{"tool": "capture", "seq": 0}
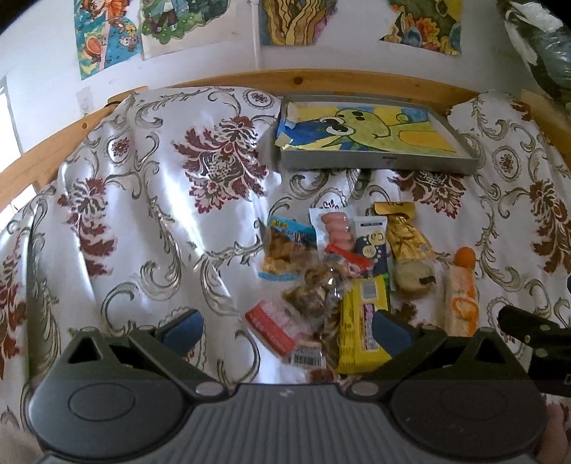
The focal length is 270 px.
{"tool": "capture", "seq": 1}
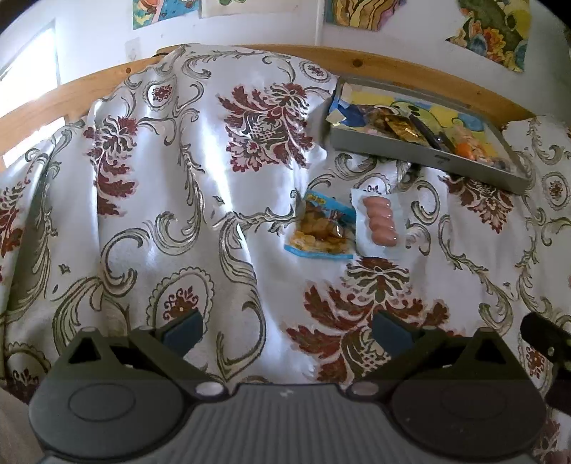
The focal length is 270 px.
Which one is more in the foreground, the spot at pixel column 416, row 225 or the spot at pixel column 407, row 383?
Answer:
the spot at pixel column 407, row 383
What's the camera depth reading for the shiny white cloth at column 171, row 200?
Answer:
27.4 cm
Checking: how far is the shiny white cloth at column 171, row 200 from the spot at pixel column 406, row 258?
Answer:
27.4 cm
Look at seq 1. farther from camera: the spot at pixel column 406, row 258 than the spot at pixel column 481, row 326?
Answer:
yes
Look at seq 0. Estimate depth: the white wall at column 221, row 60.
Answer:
51.5 cm
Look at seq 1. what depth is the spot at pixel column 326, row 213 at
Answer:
29.5 cm
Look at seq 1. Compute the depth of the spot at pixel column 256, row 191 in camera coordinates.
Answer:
29.9 cm
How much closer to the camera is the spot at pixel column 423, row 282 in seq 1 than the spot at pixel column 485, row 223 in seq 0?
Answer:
7.9 cm
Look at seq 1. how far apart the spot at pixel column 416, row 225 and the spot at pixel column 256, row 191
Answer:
19.5 cm
